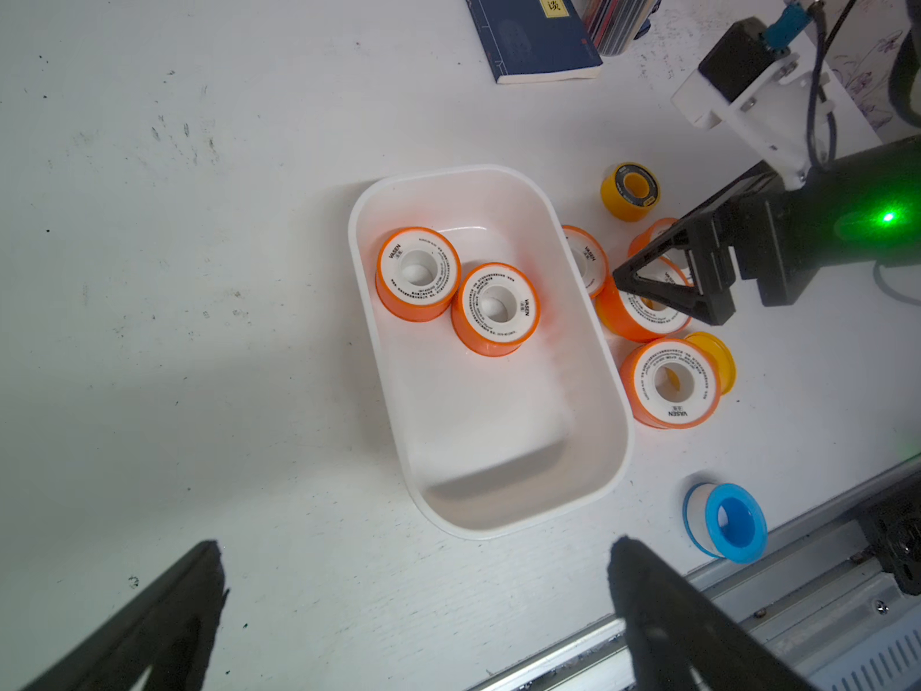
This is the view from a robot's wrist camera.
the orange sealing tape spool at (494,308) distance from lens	13.6 in
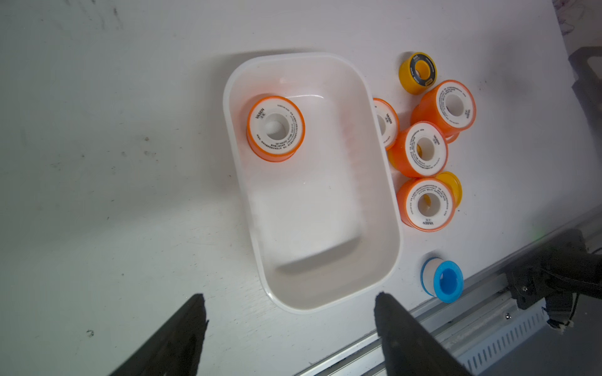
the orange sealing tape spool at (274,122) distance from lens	10.5 in
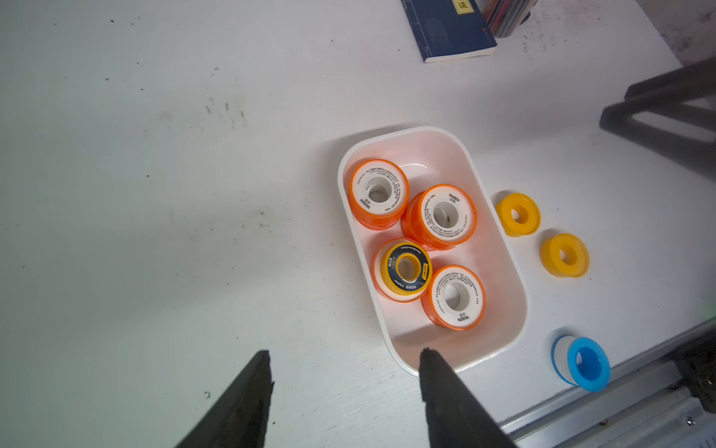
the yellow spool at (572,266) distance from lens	12.9 in
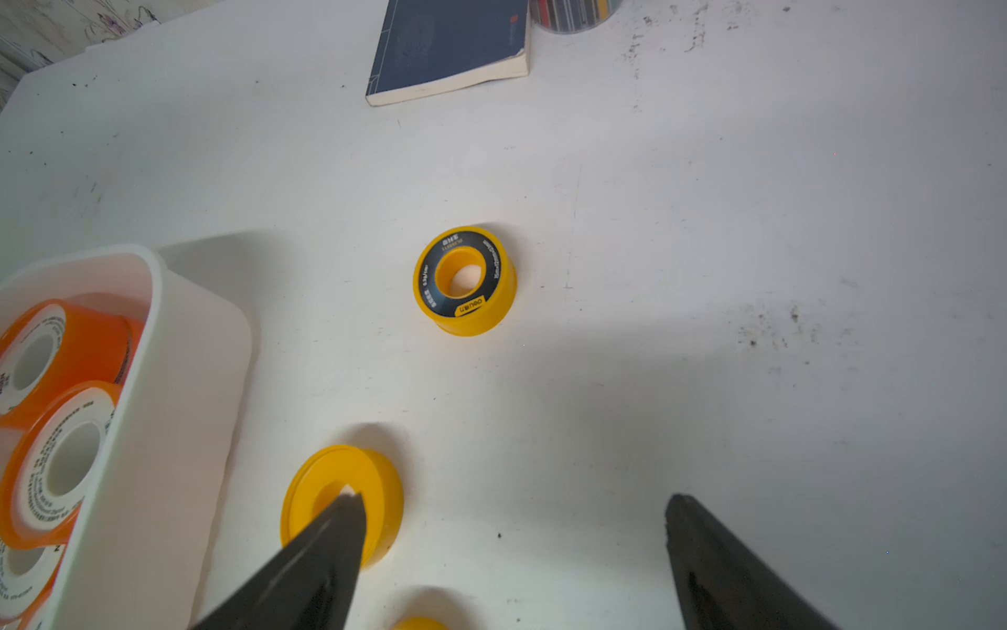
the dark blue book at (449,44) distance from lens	10.8 in
